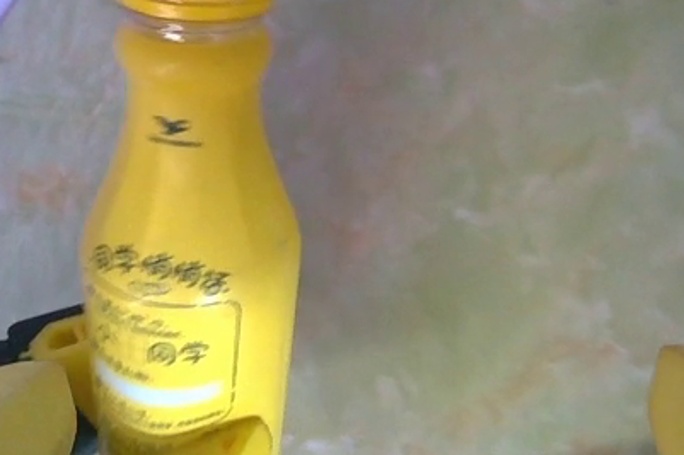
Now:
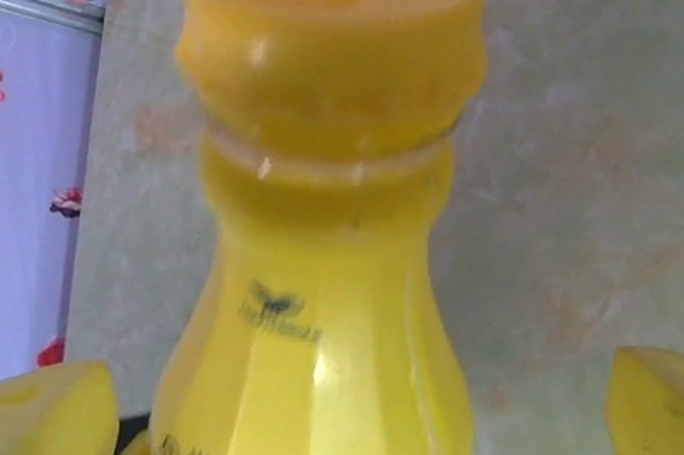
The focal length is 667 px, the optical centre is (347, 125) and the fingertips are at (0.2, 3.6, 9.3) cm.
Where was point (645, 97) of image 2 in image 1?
[365, 36]
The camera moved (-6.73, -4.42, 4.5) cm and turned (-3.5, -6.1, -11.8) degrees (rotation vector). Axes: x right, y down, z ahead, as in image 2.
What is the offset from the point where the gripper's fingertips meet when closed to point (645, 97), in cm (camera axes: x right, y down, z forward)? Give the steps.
Same point in image 1: (365, 36)
Lens distortion: small
Without the rotation = (365, 36) rotated by (3.5, 6.1, 11.8) degrees = (459, 6)
Shift in x = 459 - 645 = -186 px
Pixels from centre = 459 - 347 = 112 px
Depth = (focal length * move right - pixels from centre * move ahead) / shift = (667 * (-6.73) - 112 * 4.5) / (-186) = (-4488.91 - 504) / (-186) = -4992.91 / (-186) = 26.8 cm
Right of the camera = (x - centre x) * depth / focal length = (645 - 347) * 26.8 / 667 = 12.0 cm
Down from the camera = (y - centre y) * depth / focal length = (97 - 125) * 26.8 / 667 = -1.1 cm
Offset = (right, down, depth) - fingertips = (12.0, -1.1, 26.8) - (0.2, 3.6, 9.3) = (11.8, -4.7, 17.5) cm
Is that point where the fingertips would close? no
